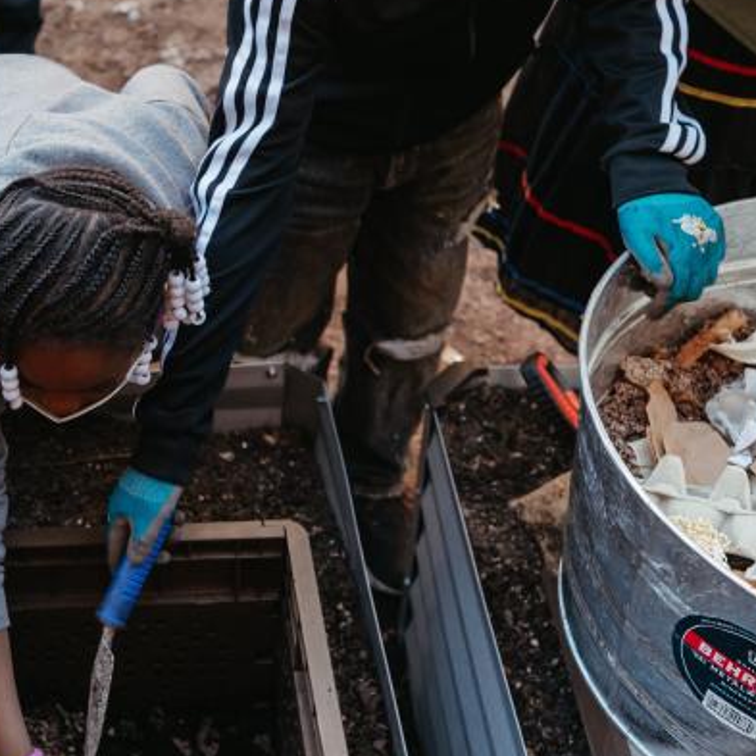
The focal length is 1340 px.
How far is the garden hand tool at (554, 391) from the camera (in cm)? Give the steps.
Edges: (527, 357), (579, 422)
Real size across the line of sight ≈ 13.2 cm
Size in pixels = √((579 − 527)² + (422 − 357)²) = 83 px
Distance from the camera = focal length × real size / size in pixels = 1340 × 13.2 / 83 = 213.1 cm
